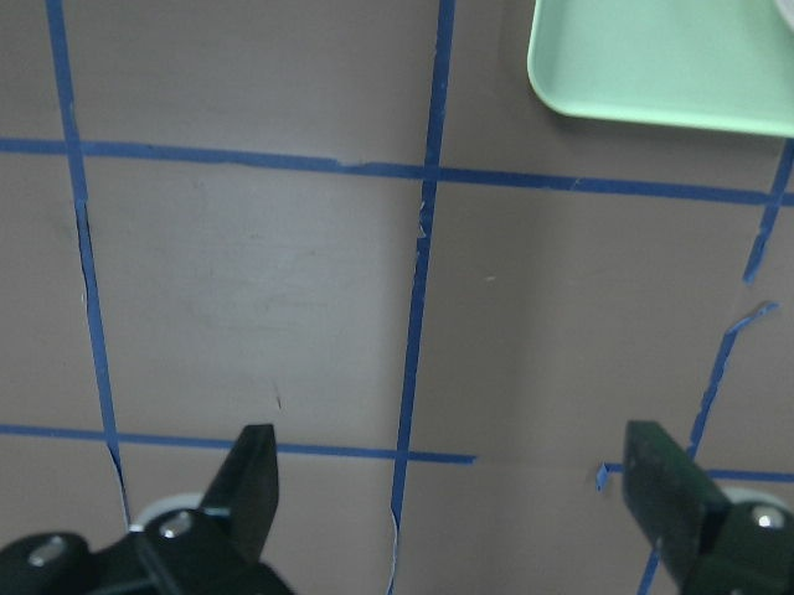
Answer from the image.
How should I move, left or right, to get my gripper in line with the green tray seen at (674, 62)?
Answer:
Right.
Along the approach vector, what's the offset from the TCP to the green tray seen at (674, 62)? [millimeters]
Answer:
Approximately 247 mm.
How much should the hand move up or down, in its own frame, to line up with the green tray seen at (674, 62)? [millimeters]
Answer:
Up: 141 mm.
